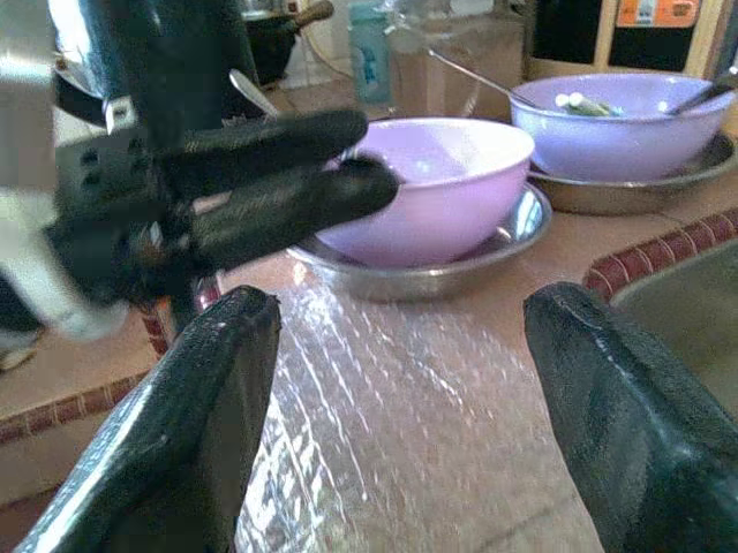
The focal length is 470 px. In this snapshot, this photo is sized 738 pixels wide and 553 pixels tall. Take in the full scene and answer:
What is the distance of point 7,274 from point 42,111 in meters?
0.06

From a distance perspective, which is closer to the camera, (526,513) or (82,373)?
(526,513)

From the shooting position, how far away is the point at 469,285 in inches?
9.23

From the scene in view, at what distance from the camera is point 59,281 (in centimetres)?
13.4

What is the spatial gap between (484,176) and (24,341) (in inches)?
7.52

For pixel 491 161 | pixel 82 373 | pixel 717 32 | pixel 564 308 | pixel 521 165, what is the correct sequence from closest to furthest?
pixel 564 308
pixel 521 165
pixel 491 161
pixel 717 32
pixel 82 373

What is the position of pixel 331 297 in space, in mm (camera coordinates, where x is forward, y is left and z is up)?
(259, 21, -15)

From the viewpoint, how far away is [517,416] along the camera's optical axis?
0.583ft

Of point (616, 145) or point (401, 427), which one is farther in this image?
point (616, 145)

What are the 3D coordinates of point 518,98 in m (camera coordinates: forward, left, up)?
(0.367, -0.118, 0.137)

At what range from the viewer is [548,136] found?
0.32 meters

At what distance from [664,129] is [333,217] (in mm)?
242

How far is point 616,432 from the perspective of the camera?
0.07 meters

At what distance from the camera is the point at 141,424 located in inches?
2.26

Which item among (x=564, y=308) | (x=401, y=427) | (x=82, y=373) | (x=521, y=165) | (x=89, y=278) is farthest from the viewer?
(x=82, y=373)

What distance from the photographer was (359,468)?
16.5cm

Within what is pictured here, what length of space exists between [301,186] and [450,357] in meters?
0.10

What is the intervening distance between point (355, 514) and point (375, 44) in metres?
0.64

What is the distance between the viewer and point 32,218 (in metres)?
0.13

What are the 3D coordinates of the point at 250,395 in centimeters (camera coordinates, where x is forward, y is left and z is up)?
(7.9, 2.0, -2.1)

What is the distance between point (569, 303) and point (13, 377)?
0.49 meters

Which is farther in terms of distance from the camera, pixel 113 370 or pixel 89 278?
pixel 113 370

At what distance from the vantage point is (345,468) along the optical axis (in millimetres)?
165
